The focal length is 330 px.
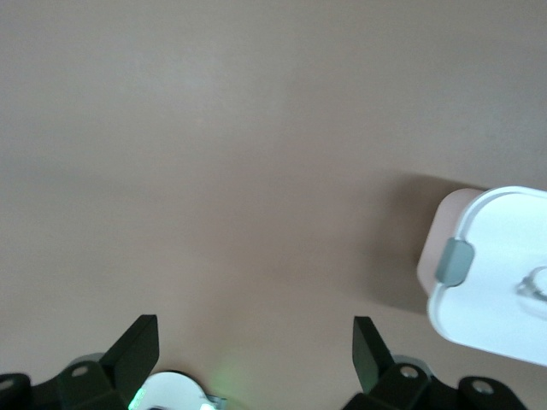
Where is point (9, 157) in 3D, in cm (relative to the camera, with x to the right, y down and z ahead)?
(-50.3, -9.7, 62.0)

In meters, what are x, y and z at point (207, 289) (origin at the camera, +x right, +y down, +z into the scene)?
(-0.136, 0.161, 0.654)

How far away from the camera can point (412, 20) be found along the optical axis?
0.52 m

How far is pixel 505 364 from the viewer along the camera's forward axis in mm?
642

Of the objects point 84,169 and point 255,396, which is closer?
point 84,169

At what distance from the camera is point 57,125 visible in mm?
599

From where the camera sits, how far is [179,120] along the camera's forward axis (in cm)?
58.1

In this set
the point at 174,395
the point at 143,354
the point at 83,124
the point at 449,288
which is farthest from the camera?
the point at 174,395

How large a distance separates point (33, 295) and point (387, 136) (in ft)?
2.53

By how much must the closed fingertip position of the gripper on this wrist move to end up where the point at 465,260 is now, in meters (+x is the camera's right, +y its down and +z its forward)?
(0.263, 0.006, 0.275)

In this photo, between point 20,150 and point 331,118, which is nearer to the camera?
point 331,118

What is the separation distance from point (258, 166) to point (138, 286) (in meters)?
0.34

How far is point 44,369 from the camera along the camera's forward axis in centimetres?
72.7

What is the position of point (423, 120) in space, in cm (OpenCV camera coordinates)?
(24.7, -14.7, 55.3)

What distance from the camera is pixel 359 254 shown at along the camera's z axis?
61.4cm

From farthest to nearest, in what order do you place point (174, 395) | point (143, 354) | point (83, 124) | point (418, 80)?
point (174, 395), point (83, 124), point (418, 80), point (143, 354)

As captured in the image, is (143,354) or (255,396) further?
(255,396)

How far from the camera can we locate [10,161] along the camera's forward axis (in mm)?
621

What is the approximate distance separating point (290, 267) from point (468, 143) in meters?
0.38

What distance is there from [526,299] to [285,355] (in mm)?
432

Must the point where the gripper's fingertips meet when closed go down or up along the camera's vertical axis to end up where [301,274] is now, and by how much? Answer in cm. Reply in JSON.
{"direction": "down", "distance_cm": 6.3}

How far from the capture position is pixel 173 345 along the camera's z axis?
689mm

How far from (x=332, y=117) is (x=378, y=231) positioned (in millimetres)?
220

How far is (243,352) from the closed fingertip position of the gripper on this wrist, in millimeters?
571

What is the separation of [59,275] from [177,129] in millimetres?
394

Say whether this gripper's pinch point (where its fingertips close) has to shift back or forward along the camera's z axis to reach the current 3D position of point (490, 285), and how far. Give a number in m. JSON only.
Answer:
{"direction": "forward", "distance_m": 0.286}

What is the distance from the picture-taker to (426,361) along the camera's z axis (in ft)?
2.15
